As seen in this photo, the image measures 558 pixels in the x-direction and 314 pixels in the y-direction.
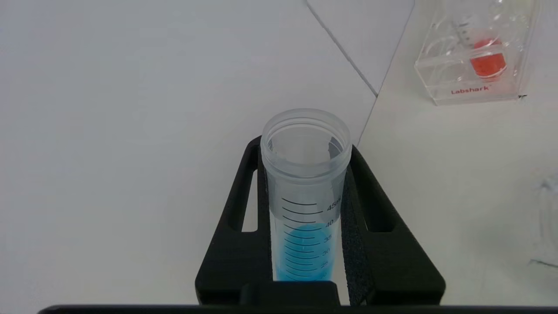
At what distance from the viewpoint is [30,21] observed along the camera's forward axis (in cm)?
20.1

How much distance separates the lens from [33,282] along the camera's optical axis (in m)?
0.199

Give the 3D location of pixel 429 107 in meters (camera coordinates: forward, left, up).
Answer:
(0.375, -0.205, 0.064)

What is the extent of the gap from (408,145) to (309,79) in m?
0.156

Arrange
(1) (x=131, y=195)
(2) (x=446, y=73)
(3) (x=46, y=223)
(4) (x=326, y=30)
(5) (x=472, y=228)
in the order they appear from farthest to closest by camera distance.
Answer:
(4) (x=326, y=30) → (2) (x=446, y=73) → (5) (x=472, y=228) → (1) (x=131, y=195) → (3) (x=46, y=223)

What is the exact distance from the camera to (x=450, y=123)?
0.344 meters

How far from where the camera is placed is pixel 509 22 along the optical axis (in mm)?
302

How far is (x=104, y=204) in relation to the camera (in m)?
0.226

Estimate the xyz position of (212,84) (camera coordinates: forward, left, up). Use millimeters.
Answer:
(284, 64, 71)

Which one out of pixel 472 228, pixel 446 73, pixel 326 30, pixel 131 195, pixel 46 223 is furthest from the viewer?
pixel 326 30

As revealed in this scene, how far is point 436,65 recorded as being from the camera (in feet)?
0.999

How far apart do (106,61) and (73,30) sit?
0.097ft

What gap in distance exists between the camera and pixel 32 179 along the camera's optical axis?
7.86 inches

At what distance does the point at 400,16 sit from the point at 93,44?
46.0cm

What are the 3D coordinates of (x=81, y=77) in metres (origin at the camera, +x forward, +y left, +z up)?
(0.221, 0.154, 0.061)

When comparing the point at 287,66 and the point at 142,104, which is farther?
the point at 287,66

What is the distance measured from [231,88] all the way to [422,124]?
0.826 feet

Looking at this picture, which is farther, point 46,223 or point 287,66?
point 287,66

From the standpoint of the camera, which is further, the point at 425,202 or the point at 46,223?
the point at 425,202

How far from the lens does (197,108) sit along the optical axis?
0.274 m

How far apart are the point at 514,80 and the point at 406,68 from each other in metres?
0.161

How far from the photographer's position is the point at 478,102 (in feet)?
1.058

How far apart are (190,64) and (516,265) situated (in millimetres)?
341
